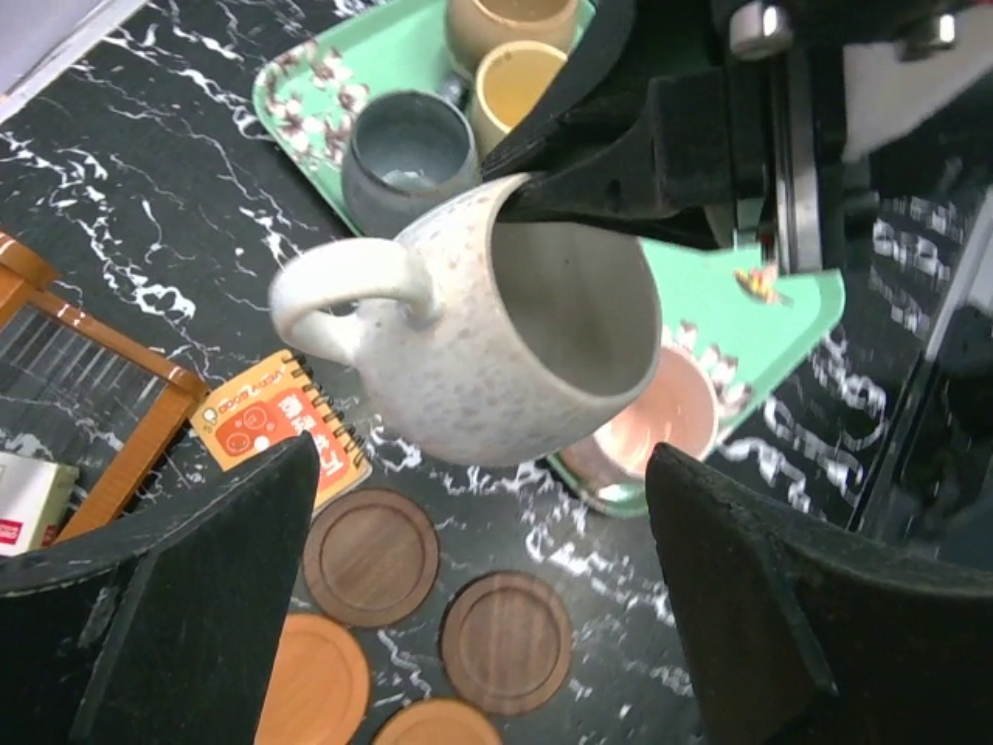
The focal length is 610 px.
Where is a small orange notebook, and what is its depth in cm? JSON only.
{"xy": [270, 404], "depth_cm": 41.0}
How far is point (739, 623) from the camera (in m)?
0.09
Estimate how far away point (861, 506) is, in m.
0.48
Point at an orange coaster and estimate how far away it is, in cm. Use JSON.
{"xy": [315, 705], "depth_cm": 37.3}
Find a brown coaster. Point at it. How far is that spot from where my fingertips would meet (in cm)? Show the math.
Where the fingertips would meet: at (477, 454), depth ≈ 14.9 cm
Brown coaster: at (370, 551), depth ≈ 40.2 cm
Ahead = object depth − fingertip depth = 40.2 − 14.9 = 25.3 cm
Right of the fingertips ≈ -7.4 cm
Down from the fingertips ≈ 9.7 cm
Straight-line distance = √(ahead² + right² + down²) = √(25.3² + (-7.4)² + 9.7²) = 28.1 cm
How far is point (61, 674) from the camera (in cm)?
6.2
